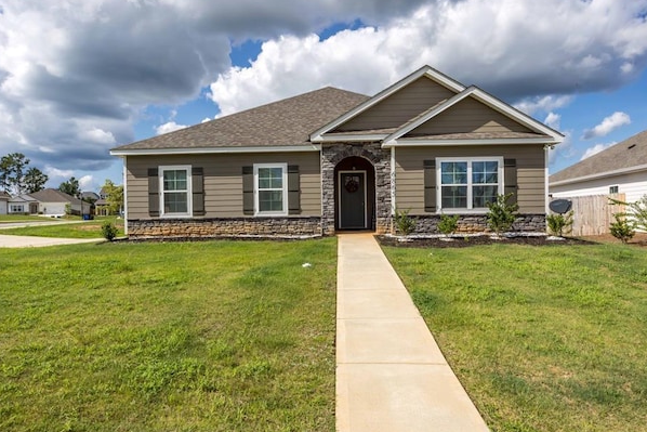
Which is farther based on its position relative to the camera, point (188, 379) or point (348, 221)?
point (348, 221)

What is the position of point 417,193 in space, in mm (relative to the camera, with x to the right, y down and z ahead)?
(2901, -709, 12111)

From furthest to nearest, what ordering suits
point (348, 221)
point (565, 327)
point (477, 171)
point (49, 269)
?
point (348, 221) > point (477, 171) > point (49, 269) > point (565, 327)

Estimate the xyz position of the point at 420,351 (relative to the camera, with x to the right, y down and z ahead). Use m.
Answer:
(0.97, 1.35, 3.91)

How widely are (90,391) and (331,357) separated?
80.2 inches

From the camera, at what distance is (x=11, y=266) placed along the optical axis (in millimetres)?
8200

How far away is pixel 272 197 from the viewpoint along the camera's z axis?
13083 mm

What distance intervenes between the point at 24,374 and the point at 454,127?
11.7 metres

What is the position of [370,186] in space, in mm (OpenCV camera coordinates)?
(1703, -1062, 14121)

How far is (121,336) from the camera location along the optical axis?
4145mm

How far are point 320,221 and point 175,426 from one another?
10427 millimetres

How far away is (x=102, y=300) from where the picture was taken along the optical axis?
5524 mm

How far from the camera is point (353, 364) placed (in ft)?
12.0

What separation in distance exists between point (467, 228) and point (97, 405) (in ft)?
36.8

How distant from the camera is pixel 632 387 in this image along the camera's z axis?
10.5 ft

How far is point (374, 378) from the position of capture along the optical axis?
11.1ft

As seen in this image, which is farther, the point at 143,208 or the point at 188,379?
the point at 143,208

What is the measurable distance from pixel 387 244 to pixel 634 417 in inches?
309

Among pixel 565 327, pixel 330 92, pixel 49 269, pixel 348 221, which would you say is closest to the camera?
pixel 565 327

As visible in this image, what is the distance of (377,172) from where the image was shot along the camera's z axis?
12.4 metres

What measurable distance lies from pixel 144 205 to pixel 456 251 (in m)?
10.1

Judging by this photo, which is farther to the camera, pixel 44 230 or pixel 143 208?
pixel 44 230

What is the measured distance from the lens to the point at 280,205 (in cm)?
1306
